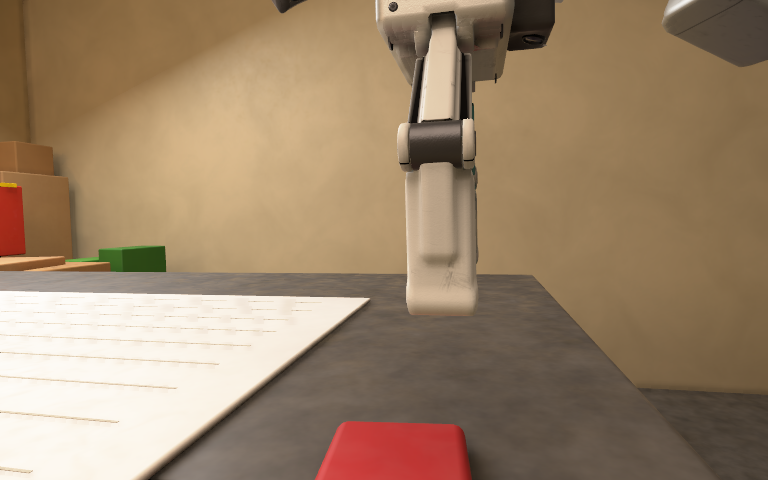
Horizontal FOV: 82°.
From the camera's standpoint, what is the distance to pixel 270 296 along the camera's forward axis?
88.9 cm

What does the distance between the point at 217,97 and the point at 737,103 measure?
2874 millimetres

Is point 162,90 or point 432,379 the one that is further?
point 162,90

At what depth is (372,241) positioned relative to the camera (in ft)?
8.622

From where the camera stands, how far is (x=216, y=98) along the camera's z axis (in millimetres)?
2787

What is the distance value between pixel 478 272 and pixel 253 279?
1.580 meters

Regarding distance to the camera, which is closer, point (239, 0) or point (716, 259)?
point (716, 259)

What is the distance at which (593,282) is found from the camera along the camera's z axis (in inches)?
93.98

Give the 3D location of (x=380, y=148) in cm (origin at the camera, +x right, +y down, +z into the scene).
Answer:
(-2.0, -53.5, 258.8)

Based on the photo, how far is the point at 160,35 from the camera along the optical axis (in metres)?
2.844

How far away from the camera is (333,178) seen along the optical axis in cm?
265.7

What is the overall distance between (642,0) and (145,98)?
296.2 centimetres

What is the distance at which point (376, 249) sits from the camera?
8.614ft

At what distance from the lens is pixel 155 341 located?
56.7 centimetres

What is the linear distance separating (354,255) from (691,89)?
197.7cm

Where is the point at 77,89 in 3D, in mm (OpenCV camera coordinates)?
(-2073, -1018, 2995)

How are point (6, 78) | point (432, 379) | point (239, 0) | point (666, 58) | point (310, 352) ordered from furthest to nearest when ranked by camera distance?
point (6, 78) → point (239, 0) → point (666, 58) → point (310, 352) → point (432, 379)

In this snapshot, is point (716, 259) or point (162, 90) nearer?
point (716, 259)

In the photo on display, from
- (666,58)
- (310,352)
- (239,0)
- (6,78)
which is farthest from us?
(6,78)

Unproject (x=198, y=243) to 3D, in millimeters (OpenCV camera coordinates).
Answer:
(-1201, 23, 2868)

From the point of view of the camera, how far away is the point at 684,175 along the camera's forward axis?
227.0 cm

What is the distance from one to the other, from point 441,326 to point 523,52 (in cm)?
219.2

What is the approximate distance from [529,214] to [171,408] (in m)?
2.306
